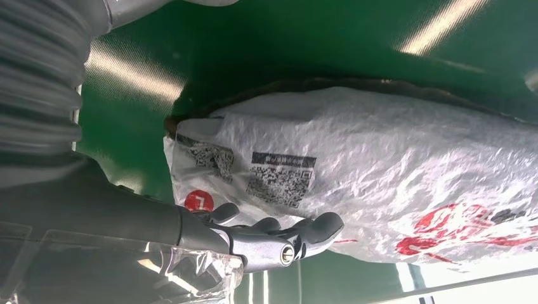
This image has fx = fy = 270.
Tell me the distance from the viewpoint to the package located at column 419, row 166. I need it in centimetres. Approx. 8.4 cm.
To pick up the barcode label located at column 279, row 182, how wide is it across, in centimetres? Approx. 1.8 cm.
